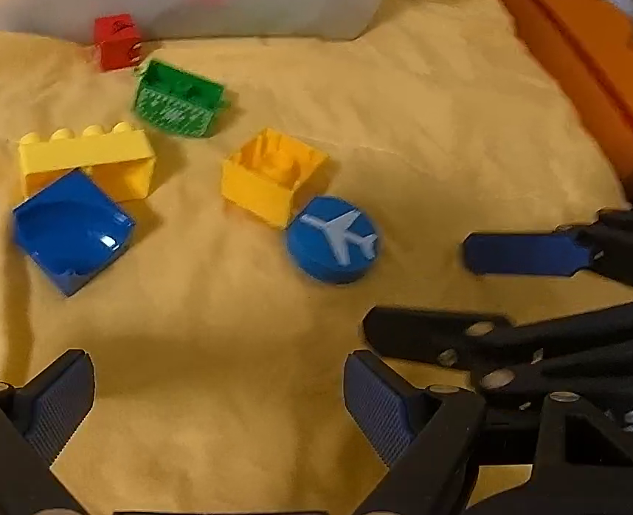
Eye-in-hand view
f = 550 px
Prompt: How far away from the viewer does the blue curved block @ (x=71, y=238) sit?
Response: 17.6 cm

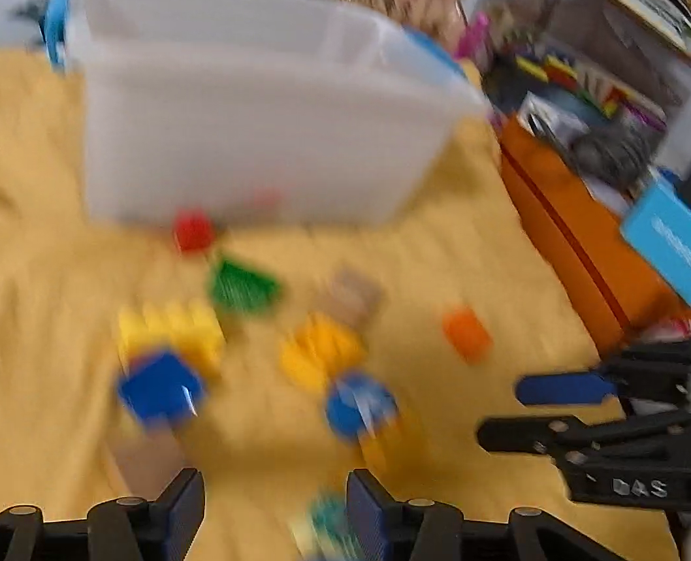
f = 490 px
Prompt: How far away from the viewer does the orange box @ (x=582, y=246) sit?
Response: 44.3 cm

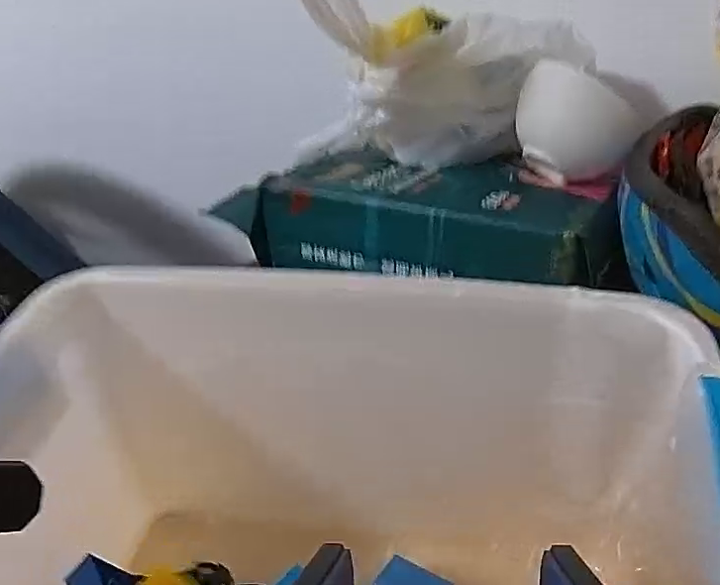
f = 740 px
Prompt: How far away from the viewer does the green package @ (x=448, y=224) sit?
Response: 51.3 cm

